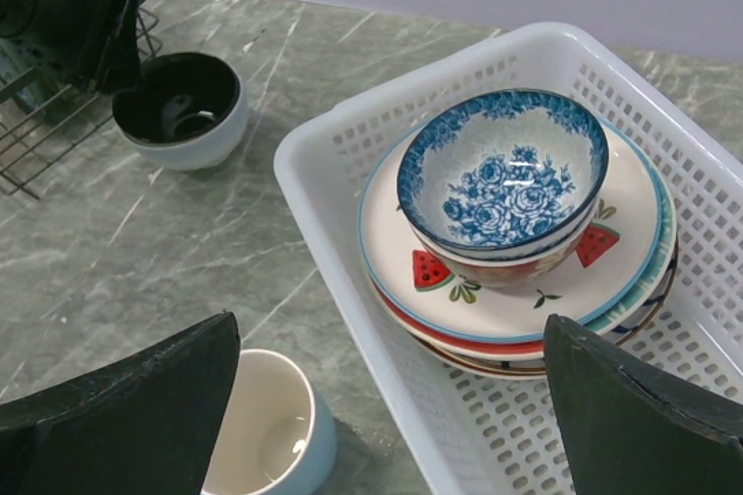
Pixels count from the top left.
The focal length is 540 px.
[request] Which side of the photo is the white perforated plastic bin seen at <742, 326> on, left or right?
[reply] right
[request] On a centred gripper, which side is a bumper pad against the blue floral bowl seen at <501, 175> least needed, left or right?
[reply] left
